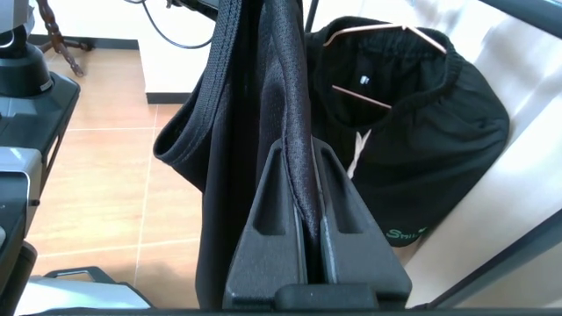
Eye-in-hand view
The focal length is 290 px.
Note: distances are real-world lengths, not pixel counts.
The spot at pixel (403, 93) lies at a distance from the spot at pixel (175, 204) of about 1161 millimetres.
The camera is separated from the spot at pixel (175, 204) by 1349 millimetres.
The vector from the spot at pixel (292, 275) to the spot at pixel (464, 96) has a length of 467 millimetres.
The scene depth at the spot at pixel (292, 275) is 74 millimetres.
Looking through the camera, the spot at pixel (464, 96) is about 427 millimetres away.
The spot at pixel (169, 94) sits 1845 millimetres from the camera.
